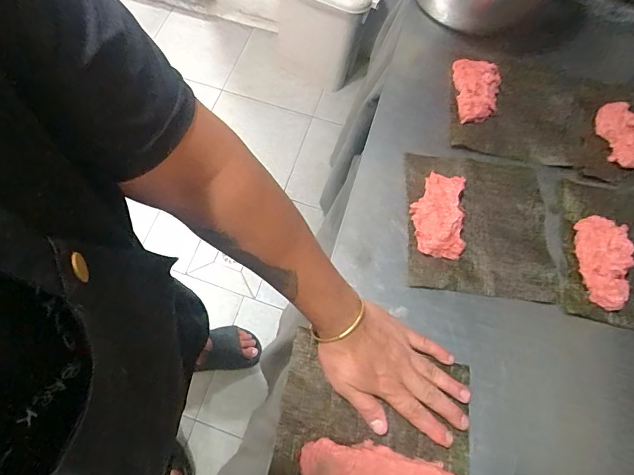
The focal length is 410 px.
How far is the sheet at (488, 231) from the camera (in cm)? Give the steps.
Edges: (407, 268), (556, 268)
Actual size ≈ 19.8 cm
Size in pixels = 556 − 407 = 149 px
Distance = focal length × actual size / size in pixels = 410 × 19.8 / 149 = 54.5 cm
